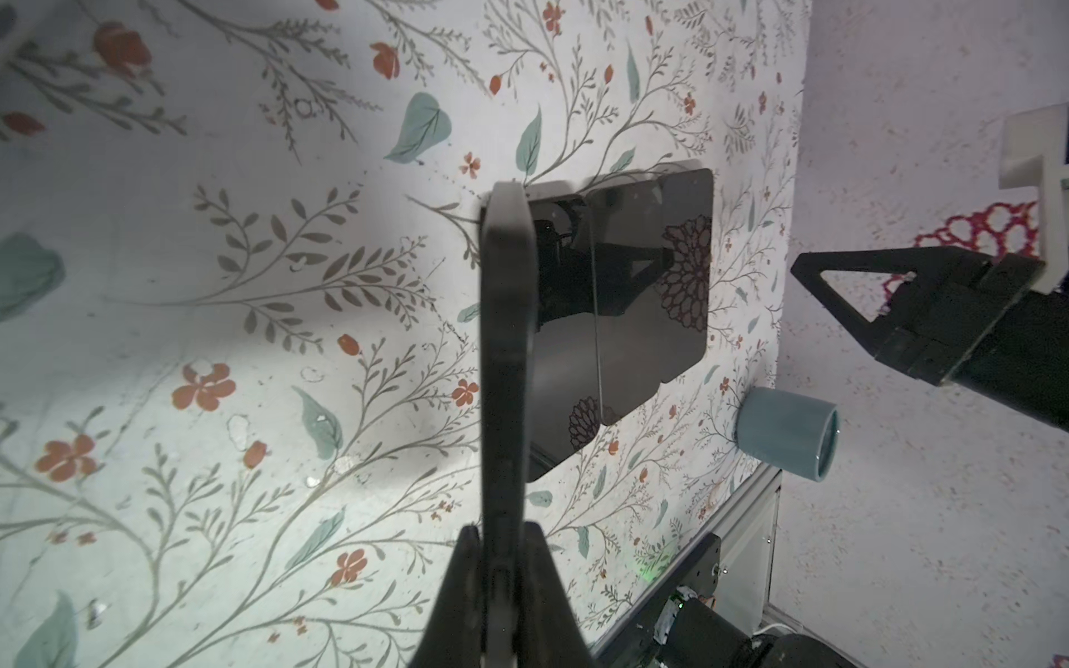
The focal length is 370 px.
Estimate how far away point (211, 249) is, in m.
0.122
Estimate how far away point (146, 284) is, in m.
0.114
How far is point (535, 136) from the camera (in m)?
0.193
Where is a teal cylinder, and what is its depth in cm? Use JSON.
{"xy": [788, 425], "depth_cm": 37.5}
